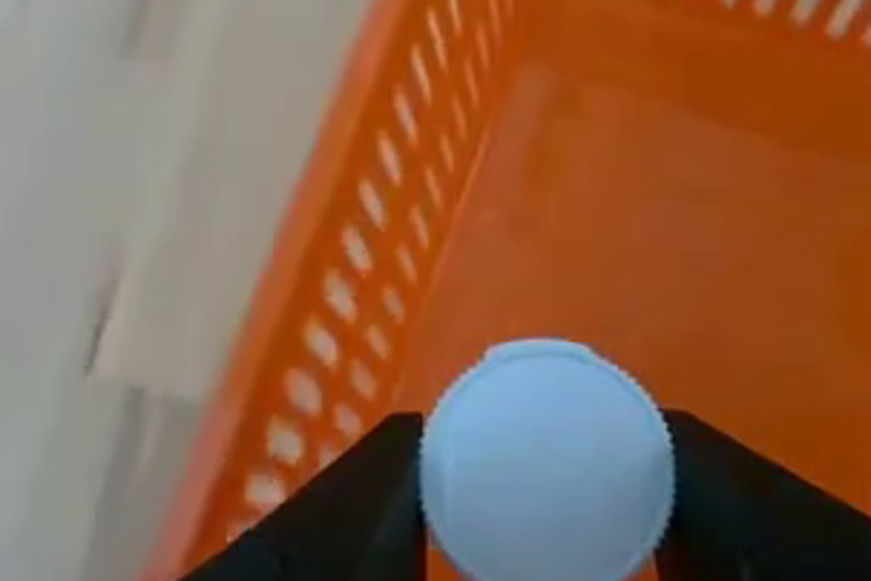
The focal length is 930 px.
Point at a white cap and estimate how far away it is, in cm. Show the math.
Position in the image: (544, 447)
Opposite edges: (454, 384), (637, 567)
Apparent span = sqrt((637 - 454)^2 + (567 - 384)^2) = 259 px
Actual span: about 2.6 cm
Distance = focal length * actual span / apparent span = 930 * 2.6 / 259 = 9.3 cm
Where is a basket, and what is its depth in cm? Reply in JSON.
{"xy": [791, 122], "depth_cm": 17.8}
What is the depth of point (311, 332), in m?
0.126
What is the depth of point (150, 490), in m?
0.162
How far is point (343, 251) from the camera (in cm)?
13.0
